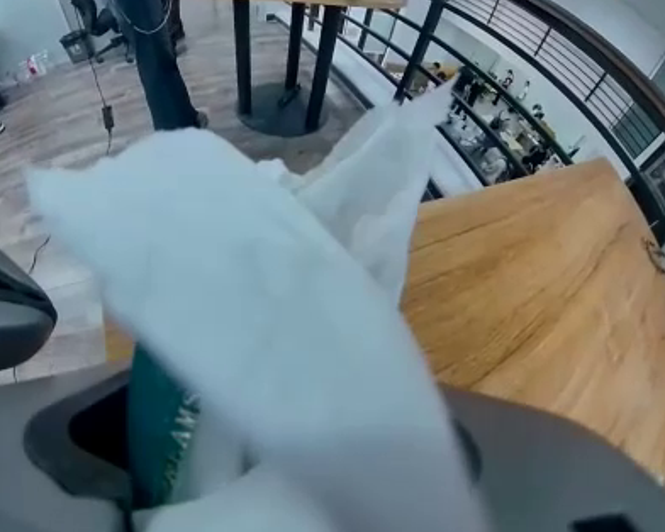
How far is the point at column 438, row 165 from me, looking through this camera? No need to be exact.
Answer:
about 1.34m
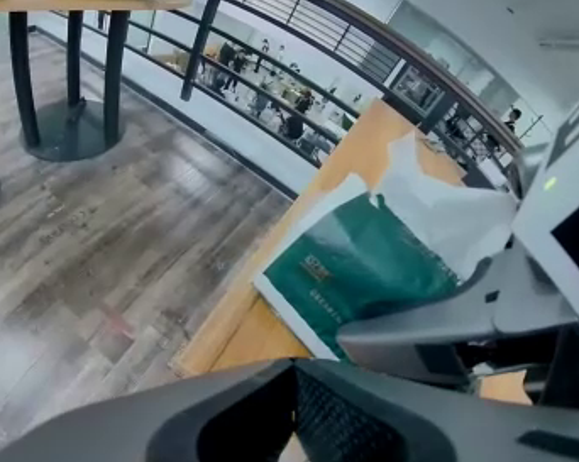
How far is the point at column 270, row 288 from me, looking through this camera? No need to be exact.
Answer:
about 0.15m
